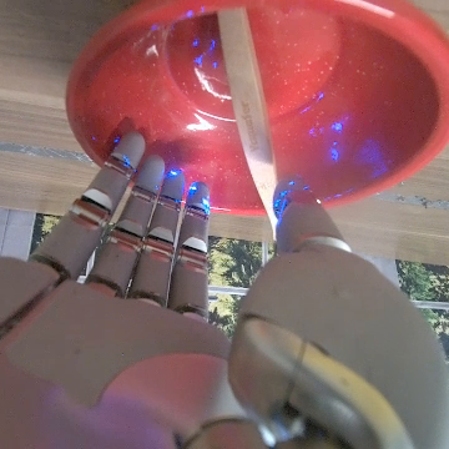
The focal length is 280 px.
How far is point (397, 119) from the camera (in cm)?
12.0
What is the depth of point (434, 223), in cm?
34.2
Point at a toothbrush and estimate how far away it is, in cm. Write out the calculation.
Pixel: (247, 106)
Opposite edges: (237, 124), (267, 119)
Apparent span = sqrt((267 - 237)^2 + (124 - 119)^2) = 30 px
Physical span ≈ 1.5 cm
Distance = focal length * physical span / apparent span = 280 * 1.5 / 30 = 14.0 cm
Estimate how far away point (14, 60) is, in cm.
17.0
